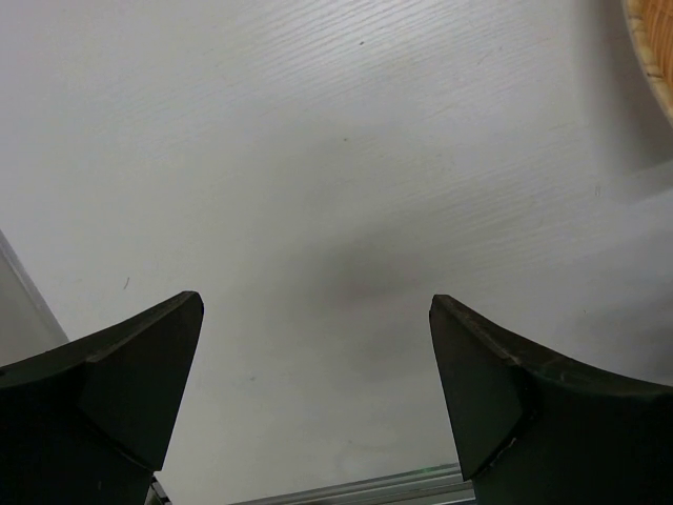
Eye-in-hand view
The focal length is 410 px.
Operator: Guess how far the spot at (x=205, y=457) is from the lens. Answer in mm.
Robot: About 403mm.
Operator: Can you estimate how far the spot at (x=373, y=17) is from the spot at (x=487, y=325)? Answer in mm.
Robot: About 224mm.
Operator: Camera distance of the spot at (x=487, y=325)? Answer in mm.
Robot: About 108mm.
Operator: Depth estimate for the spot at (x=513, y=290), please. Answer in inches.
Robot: About 11.9in.
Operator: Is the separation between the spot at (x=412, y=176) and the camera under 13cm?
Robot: Nope.
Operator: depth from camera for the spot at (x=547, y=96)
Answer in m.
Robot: About 0.258m.
